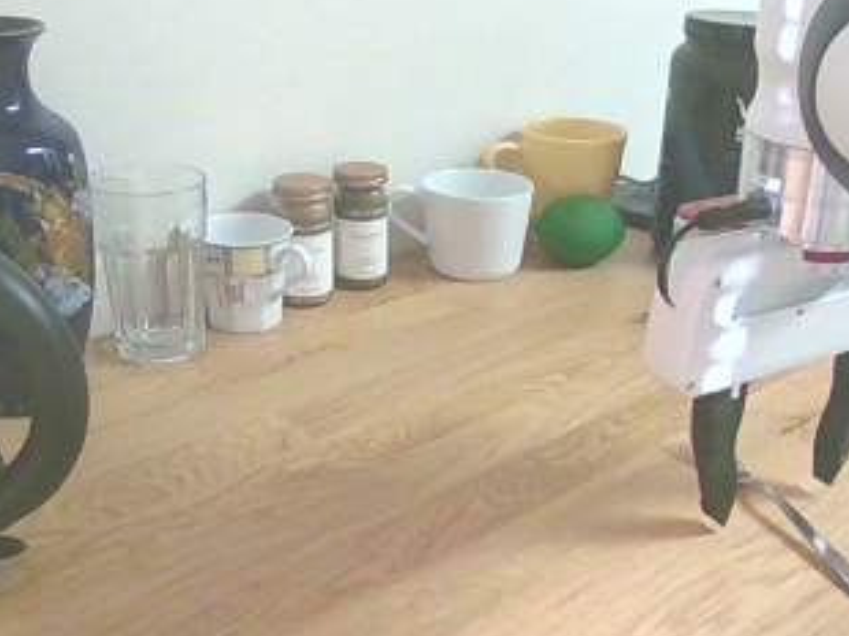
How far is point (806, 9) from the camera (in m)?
0.50
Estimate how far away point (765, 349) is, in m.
0.57
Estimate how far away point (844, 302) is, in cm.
58.5
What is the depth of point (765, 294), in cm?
55.5
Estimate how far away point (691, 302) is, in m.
0.53
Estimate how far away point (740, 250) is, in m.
0.53
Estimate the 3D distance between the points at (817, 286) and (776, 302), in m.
0.03
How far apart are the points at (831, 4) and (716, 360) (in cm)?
19.4
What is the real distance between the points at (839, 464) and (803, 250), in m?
0.17
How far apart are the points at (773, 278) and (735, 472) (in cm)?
11.9
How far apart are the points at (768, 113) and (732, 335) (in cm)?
11.2
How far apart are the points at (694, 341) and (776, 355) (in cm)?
6.2
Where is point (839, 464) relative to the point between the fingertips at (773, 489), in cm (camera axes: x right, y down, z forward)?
4.1, -1.4, 0.5
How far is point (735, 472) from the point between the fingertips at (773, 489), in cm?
5.5
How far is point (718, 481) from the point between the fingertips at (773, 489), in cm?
5.8
